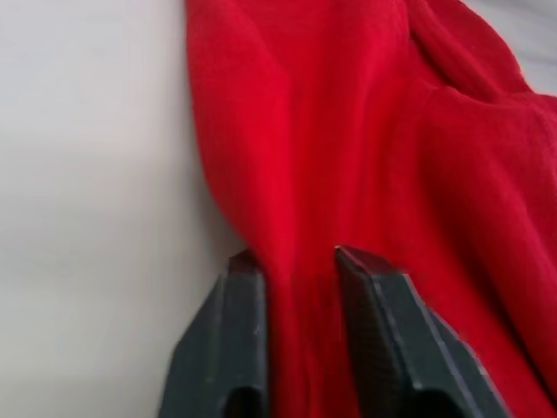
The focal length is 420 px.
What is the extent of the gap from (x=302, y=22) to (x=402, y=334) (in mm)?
138

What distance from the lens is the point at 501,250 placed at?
11.3 centimetres

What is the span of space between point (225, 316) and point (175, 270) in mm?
38

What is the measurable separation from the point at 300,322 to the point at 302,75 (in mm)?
92

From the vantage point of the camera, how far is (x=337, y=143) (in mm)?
125

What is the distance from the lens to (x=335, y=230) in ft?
0.354

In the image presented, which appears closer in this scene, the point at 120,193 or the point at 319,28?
the point at 120,193

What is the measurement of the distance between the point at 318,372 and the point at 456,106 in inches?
4.17

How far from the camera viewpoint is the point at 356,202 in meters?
0.119

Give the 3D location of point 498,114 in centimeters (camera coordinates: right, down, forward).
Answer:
(7.2, -3.1, 13.9)

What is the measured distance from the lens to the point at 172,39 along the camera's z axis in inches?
6.07

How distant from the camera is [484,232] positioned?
0.382 feet

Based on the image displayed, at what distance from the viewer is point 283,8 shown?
168 mm

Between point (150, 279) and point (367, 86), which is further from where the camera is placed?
point (367, 86)

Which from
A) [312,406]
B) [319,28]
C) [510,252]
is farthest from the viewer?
[319,28]

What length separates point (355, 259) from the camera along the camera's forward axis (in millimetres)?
80

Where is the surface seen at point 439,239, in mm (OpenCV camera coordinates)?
(46, 9, 121)

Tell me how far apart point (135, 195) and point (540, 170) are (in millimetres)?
119

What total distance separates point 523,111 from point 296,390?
121mm

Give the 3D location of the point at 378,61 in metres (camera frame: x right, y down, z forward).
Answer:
(0.036, -0.053, 0.153)

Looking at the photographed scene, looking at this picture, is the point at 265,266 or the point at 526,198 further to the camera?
the point at 526,198

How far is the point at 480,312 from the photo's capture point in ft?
0.365

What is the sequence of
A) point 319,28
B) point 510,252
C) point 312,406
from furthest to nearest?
point 319,28, point 510,252, point 312,406
